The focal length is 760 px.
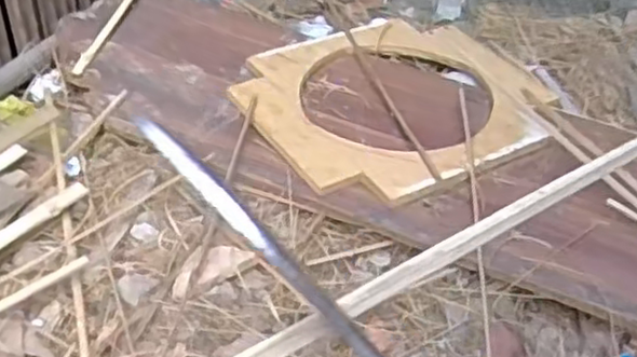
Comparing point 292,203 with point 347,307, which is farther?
point 292,203

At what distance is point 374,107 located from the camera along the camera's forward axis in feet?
4.22

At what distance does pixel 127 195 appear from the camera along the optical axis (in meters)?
1.15

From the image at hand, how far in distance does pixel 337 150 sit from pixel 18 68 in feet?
2.01

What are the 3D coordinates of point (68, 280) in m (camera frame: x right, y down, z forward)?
(-0.328, 0.135, 1.018)

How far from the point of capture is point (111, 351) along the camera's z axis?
0.95 m

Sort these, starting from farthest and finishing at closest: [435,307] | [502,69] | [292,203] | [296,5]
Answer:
[296,5], [502,69], [292,203], [435,307]

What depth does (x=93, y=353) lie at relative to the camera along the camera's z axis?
951 mm

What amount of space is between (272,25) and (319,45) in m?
0.17

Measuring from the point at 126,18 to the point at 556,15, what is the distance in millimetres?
885

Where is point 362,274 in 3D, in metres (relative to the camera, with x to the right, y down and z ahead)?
(0.062, 0.136, 1.080)

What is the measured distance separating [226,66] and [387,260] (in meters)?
0.51

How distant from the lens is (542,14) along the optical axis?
1.61 metres

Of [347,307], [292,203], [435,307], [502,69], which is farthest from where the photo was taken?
[502,69]

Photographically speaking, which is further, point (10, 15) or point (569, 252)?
point (10, 15)

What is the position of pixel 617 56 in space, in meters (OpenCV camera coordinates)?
(0.580, -0.237, 1.458)

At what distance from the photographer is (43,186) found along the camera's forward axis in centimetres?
113.5

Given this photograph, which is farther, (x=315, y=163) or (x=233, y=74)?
(x=233, y=74)

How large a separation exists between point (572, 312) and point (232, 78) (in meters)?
0.70

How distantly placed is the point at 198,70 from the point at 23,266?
1.632ft

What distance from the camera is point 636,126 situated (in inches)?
50.54

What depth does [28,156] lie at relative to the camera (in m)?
1.17

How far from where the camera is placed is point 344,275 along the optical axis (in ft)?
3.55
